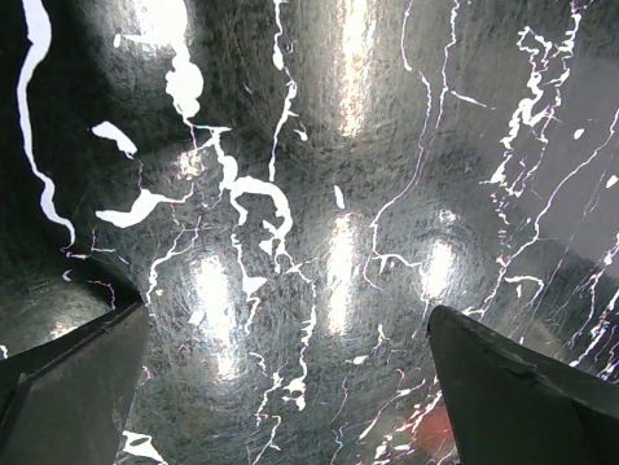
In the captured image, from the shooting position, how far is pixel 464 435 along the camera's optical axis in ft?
0.398

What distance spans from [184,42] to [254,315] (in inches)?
3.74

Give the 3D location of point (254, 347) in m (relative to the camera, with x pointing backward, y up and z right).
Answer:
(-0.184, -0.042, -0.020)

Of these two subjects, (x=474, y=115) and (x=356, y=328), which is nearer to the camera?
(x=474, y=115)

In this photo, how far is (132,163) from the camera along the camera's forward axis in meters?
0.119

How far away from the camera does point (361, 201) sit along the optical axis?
16.2cm

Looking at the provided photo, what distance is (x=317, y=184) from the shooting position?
15.0 centimetres

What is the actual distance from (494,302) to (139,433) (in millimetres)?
171

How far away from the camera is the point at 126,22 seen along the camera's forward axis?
101 millimetres

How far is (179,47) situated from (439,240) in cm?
12.4

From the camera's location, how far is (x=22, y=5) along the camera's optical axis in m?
0.091

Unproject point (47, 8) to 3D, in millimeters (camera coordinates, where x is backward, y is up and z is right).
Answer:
(-93, 42, -49)

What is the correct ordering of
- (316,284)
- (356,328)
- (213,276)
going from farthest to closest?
(356,328), (316,284), (213,276)

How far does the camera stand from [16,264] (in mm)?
121

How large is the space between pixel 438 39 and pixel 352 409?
0.180 metres

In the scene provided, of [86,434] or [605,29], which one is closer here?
[86,434]

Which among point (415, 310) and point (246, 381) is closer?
point (246, 381)

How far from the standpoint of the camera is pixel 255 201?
14.3 cm

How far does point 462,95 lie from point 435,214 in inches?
1.79

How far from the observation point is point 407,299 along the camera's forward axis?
210 millimetres

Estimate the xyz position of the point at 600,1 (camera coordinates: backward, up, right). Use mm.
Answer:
(-157, 70, 88)

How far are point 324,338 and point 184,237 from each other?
3.31 inches

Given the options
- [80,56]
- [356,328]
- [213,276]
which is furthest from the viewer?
[356,328]
